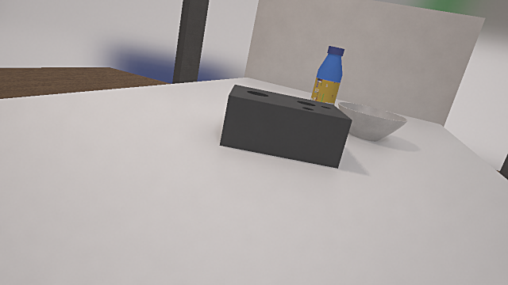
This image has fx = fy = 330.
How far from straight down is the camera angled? 73°.
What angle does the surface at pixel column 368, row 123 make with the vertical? 35°.
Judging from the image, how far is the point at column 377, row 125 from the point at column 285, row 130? 244 millimeters.
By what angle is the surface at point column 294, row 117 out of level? 90°.
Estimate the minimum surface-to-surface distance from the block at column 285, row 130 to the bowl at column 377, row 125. 93 millimeters.
